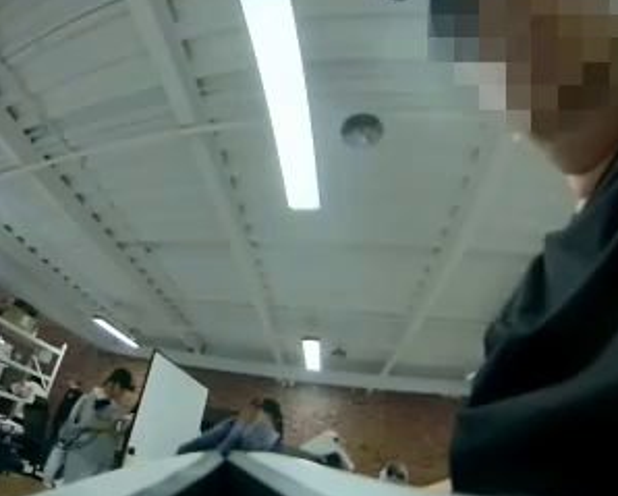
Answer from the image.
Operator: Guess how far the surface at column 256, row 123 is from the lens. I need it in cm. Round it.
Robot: Roughly 164 cm.
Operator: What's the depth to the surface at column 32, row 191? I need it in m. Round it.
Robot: Its depth is about 2.23 m.
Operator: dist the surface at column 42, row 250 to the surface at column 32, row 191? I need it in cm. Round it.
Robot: About 124 cm.
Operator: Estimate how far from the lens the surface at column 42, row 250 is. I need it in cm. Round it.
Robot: Around 303 cm.
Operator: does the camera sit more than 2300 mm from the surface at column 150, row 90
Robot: nope
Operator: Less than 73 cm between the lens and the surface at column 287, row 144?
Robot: nope
